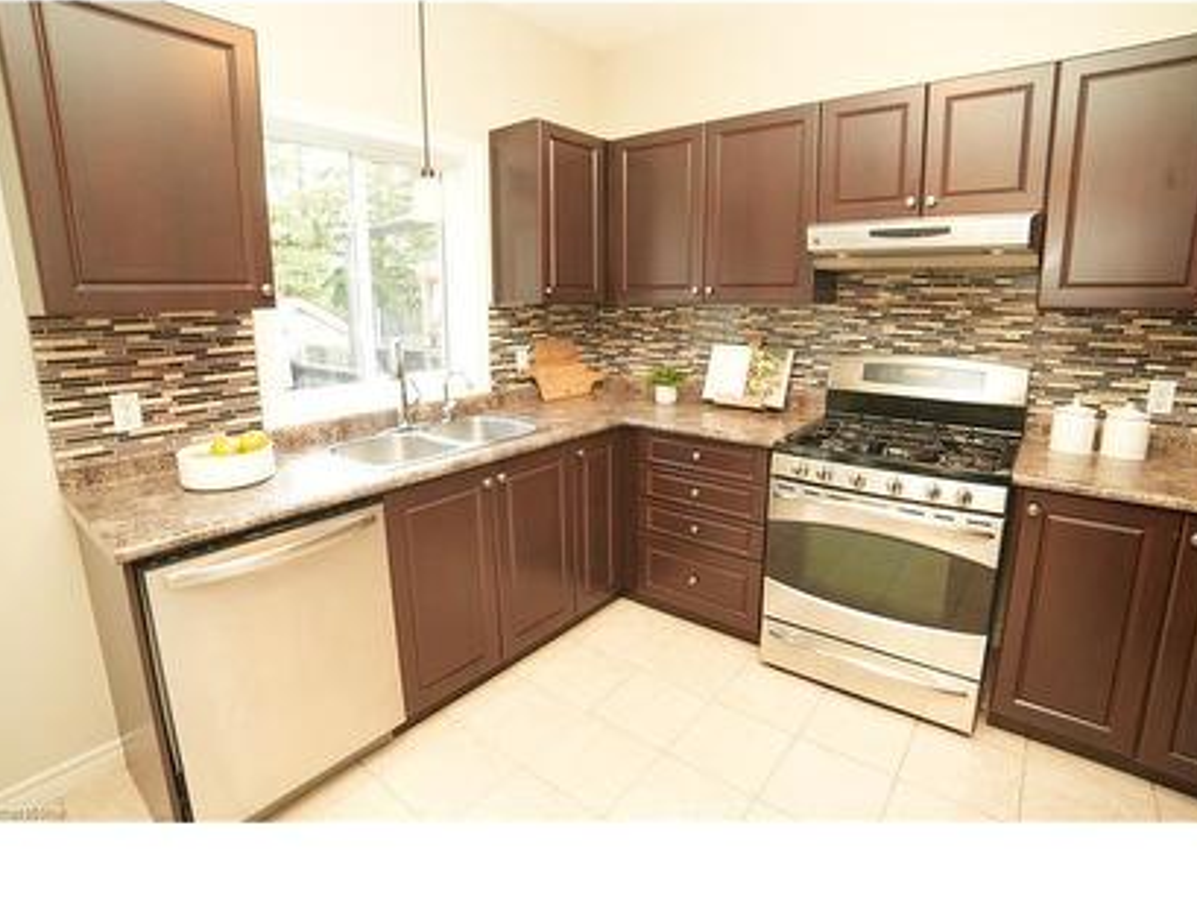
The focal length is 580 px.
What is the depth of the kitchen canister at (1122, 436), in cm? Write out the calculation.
Edge pixels: (1129, 404), (1128, 461)
Physical size ≈ 18.1 cm
Size in the image = √((1129 - 1128)² + (461 - 404)²) = 57 px
Depth = focal length × physical size / size in the image = 580 × 18.1 / 57 = 184.2 cm
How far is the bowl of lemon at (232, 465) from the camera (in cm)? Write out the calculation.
Edge pixels: (176, 467), (276, 456)
Physical size ≈ 27.3 cm
Size in the image = √((276 - 176)² + (467 - 456)²) = 101 px
Depth = focal length × physical size / size in the image = 580 × 27.3 / 101 = 156.8 cm
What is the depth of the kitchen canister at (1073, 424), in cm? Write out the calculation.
Edge pixels: (1077, 398), (1077, 456)
Physical size ≈ 19.1 cm
Size in the image = 456 - 398 = 58 px
Depth = focal length × physical size / size in the image = 580 × 19.1 / 58 = 191.0 cm
